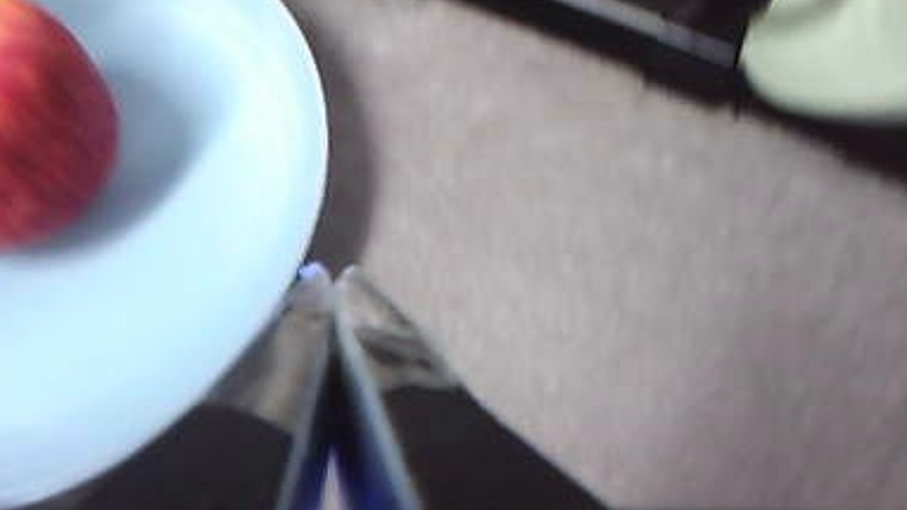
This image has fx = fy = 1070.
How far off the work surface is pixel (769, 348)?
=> around 0.0 cm
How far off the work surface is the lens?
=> around 27.8 cm
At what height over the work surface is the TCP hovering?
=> around 15.3 cm
